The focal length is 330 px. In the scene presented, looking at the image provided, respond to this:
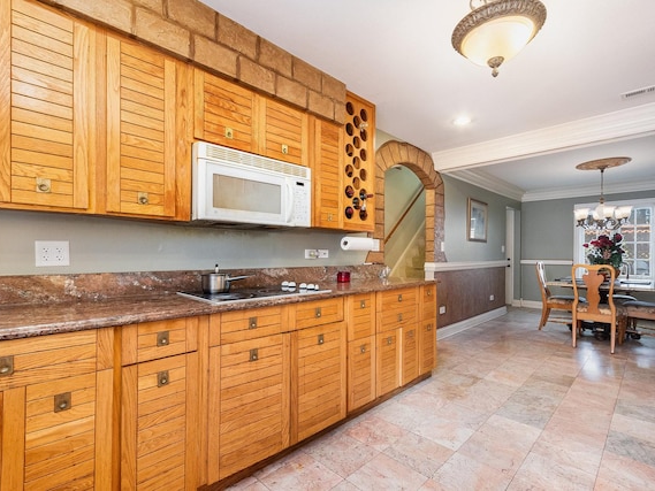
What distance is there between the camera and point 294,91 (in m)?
2.24

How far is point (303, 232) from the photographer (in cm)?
274

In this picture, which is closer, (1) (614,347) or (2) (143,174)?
(2) (143,174)

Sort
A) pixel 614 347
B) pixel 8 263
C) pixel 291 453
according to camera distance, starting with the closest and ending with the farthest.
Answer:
pixel 8 263
pixel 291 453
pixel 614 347

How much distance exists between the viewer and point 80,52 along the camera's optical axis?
1.48 metres

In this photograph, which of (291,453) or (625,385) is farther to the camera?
(625,385)

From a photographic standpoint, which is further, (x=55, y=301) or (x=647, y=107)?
(x=647, y=107)

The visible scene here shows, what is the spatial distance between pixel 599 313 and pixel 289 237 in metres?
3.80

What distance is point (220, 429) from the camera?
1.58 m

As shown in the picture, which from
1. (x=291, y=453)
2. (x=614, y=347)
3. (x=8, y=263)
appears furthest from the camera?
(x=614, y=347)

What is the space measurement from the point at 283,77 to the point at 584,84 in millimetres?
2289

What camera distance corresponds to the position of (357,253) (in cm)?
322

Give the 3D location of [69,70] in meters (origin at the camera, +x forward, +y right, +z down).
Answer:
(1.46, -1.10, -0.75)

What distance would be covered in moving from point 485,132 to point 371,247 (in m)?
1.94

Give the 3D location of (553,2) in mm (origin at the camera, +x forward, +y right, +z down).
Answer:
(1691, 1191, -1281)

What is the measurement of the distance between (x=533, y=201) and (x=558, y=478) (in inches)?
247

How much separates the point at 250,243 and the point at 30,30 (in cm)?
147

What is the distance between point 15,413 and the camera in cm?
112

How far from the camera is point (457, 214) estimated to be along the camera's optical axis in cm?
483

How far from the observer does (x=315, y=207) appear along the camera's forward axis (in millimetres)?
2418

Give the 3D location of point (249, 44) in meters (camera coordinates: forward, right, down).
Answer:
(2.03, -0.47, -1.22)

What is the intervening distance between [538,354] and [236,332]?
3536 mm

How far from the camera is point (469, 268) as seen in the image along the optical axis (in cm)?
504
